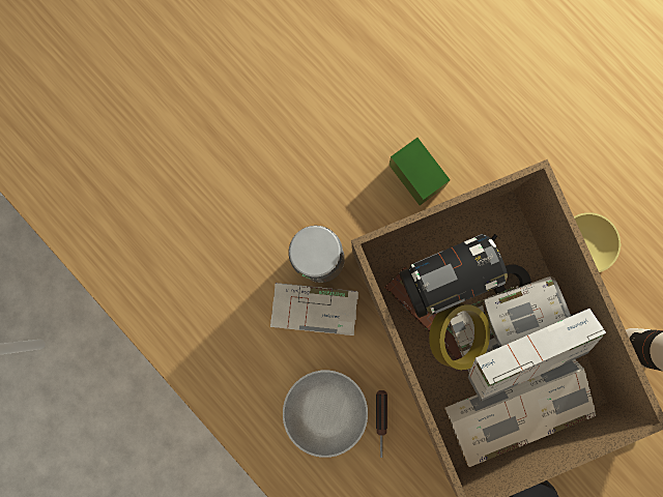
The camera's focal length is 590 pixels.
Query: Of the bowl at column 324, row 413 and the can at column 525, row 310, which one is farther from the camera? Return JSON.
Result: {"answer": "bowl"}
Query: closer one? the spot at column 480, row 269 / the box at column 314, row 309
Return JSON.
Result: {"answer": "spot at column 480, row 269"}
Query: Which has the larger depth value, the spot at column 468, row 227 or the spot at column 634, row 420? Return JSON.
Result: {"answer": "spot at column 468, row 227"}
